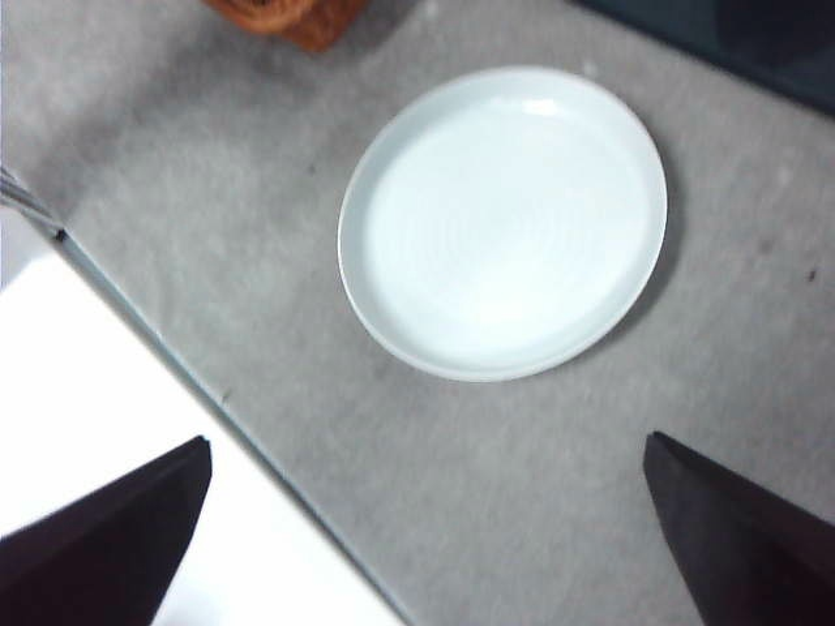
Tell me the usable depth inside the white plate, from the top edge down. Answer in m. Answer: 0.015
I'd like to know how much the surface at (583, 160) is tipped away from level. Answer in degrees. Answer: 4
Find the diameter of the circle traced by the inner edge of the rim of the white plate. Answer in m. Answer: 0.178
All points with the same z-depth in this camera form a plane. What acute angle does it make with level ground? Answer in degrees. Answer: 26
